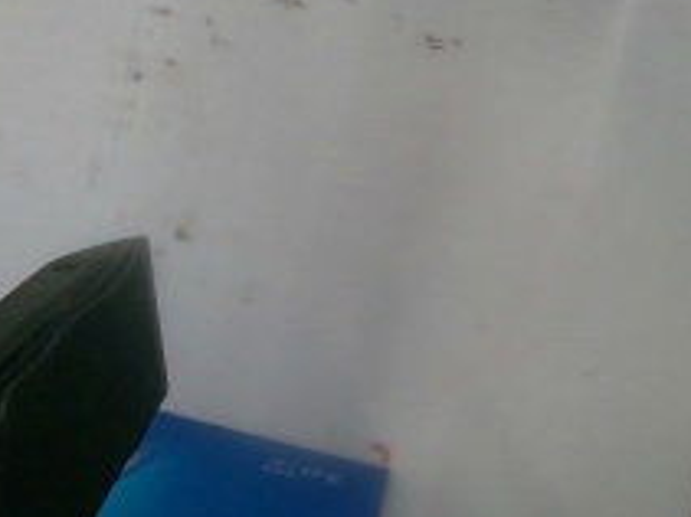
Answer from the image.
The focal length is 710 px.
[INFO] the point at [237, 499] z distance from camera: 0.266 m
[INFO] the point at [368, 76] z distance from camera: 0.319 m
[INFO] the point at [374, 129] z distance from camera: 0.319 m
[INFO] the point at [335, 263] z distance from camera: 0.325 m
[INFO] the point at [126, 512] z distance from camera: 0.243 m
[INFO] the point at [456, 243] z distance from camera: 0.317 m
